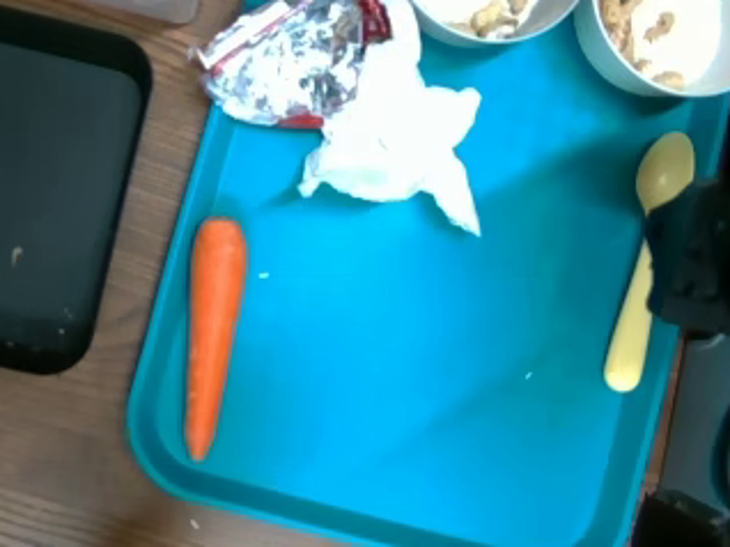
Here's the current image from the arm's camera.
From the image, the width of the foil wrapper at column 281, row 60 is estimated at 0.07 m.
